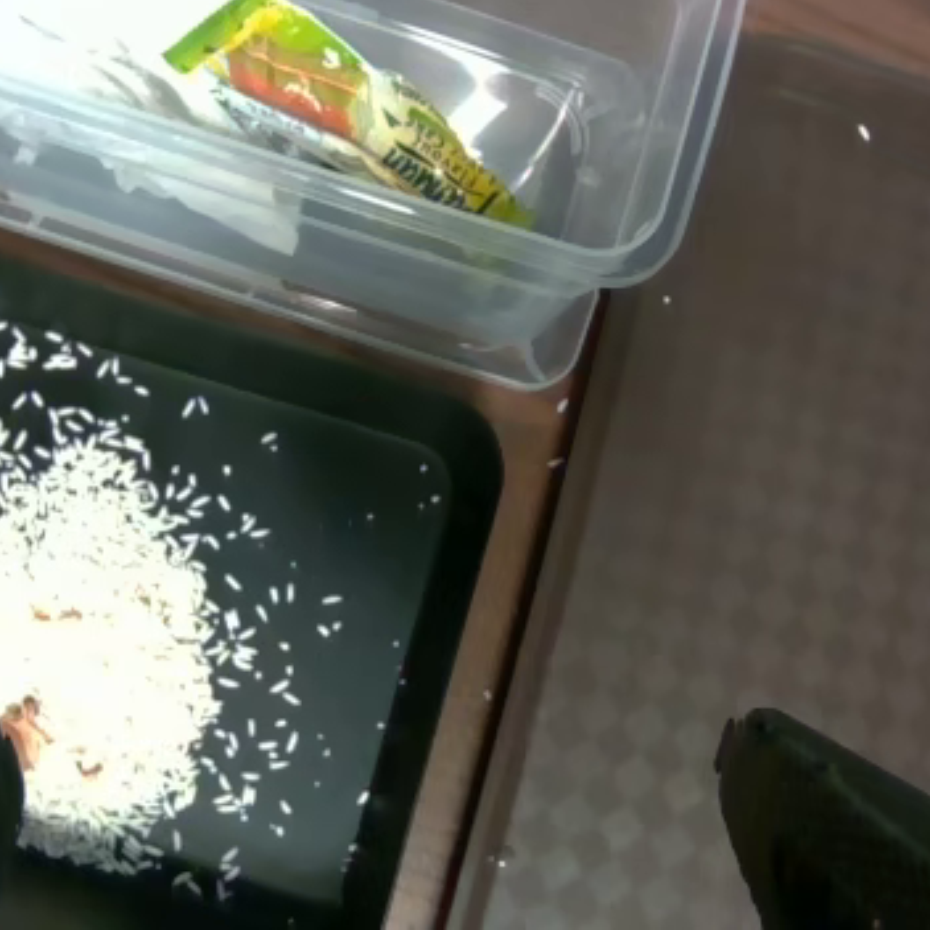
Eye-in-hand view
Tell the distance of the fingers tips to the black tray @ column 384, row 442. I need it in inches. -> Around 8.6 inches to the black tray @ column 384, row 442.
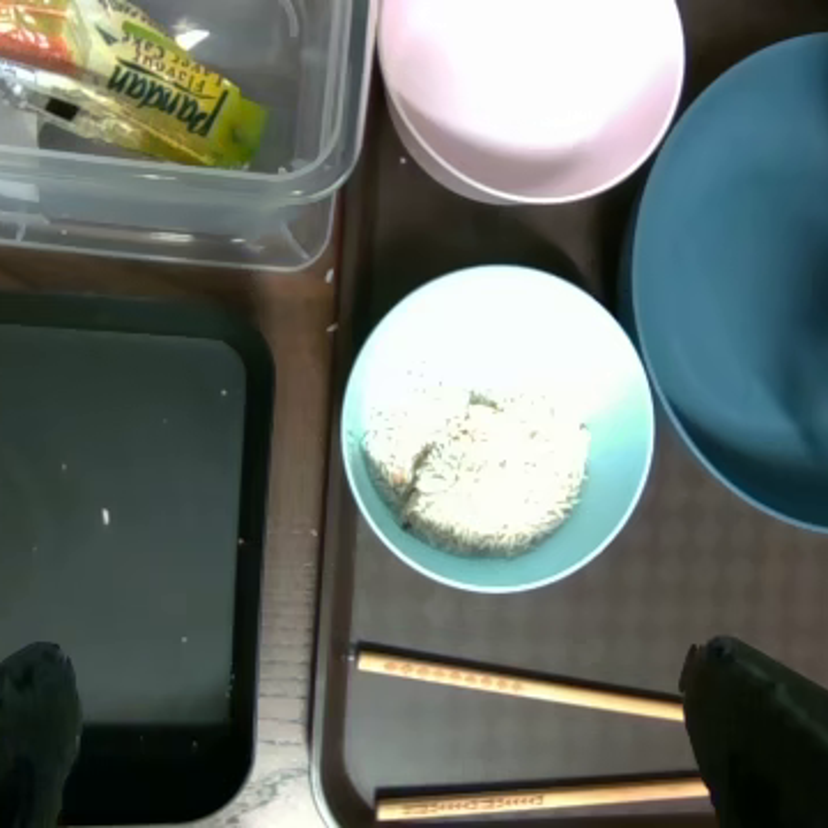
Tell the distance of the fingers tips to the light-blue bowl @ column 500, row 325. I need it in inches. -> Around 8.9 inches to the light-blue bowl @ column 500, row 325.
